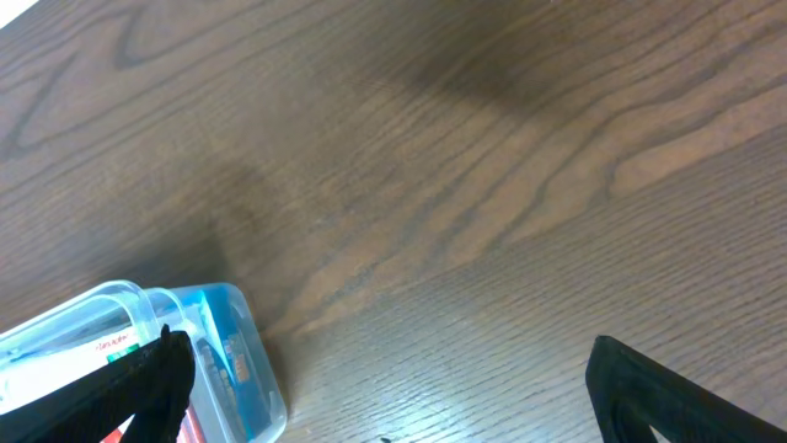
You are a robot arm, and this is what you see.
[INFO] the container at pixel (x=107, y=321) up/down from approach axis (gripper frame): down 0.072 m
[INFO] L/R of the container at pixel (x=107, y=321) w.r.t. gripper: left
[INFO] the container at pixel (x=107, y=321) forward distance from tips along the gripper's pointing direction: 0.104 m
